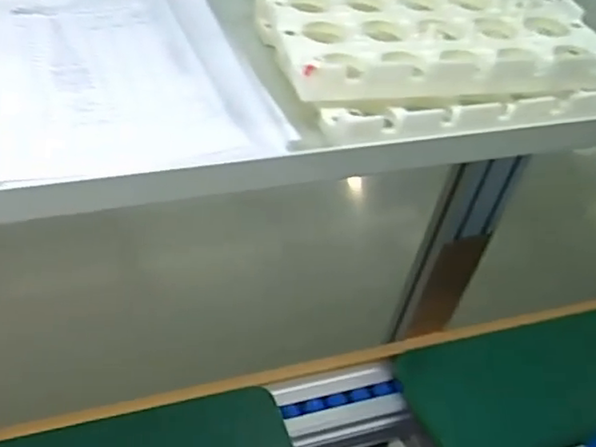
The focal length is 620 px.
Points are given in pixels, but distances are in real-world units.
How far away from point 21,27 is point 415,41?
278 millimetres

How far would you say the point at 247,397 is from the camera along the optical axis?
88.6cm

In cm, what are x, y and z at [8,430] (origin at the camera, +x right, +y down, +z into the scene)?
(-40.9, 29.3, 82.8)

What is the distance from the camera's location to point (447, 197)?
33.28 inches

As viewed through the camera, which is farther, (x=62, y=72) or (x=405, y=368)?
(x=405, y=368)

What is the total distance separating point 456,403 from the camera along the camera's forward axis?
933 millimetres

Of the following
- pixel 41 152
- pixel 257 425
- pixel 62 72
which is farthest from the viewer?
pixel 257 425

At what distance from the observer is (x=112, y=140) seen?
0.368 metres

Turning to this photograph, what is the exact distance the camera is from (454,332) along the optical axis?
3.360 feet

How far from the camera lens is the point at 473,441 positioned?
0.902m

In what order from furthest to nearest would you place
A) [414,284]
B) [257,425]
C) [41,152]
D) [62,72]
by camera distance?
[414,284]
[257,425]
[62,72]
[41,152]

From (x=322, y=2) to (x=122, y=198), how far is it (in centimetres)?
22.6

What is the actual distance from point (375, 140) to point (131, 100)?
15.9 centimetres

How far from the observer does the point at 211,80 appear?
42.2 centimetres

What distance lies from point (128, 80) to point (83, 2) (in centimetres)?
9.9

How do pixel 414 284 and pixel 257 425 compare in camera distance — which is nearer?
pixel 257 425

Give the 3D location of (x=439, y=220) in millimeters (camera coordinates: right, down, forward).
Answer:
(192, -4, 872)

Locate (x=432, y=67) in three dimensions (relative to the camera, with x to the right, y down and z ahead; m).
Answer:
(0.085, -0.100, 0.406)

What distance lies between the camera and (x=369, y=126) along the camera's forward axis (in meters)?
0.379

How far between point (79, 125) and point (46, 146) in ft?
0.100

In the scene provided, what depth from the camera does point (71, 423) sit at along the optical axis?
2.827ft

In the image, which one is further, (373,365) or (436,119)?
(373,365)

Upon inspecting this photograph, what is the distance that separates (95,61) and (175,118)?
80 mm
